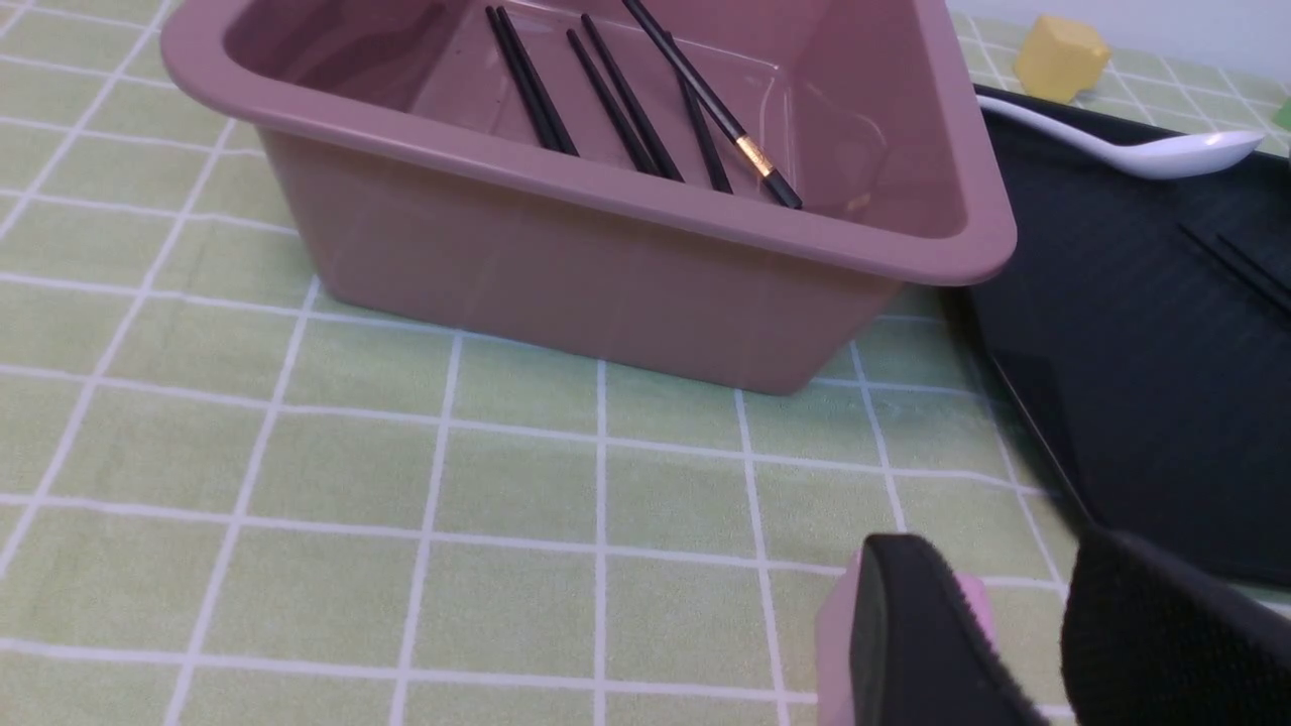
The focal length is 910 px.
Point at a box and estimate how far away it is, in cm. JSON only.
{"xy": [565, 282], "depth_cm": 27.4}
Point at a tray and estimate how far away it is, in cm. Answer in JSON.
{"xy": [1141, 383], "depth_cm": 37.1}
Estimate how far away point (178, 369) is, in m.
0.271
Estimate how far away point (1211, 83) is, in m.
0.631
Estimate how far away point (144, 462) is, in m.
0.249
